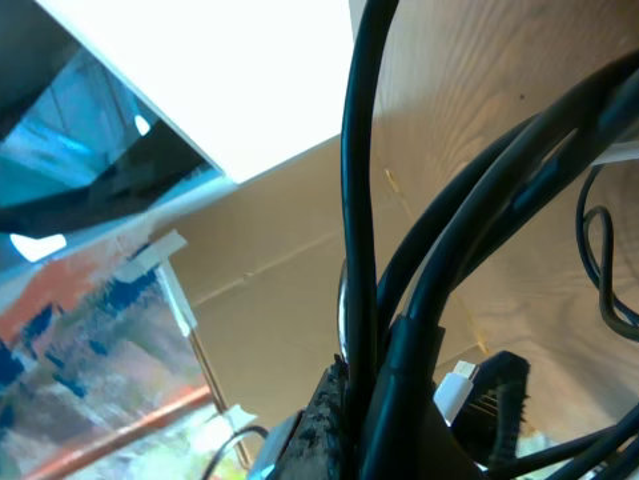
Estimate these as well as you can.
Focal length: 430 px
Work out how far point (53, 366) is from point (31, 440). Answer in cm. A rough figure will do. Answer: 17 centimeters
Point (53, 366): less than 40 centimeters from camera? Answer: nope
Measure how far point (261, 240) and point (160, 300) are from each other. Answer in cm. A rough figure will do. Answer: 28 centimeters
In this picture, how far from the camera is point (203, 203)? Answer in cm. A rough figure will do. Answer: 111 centimeters
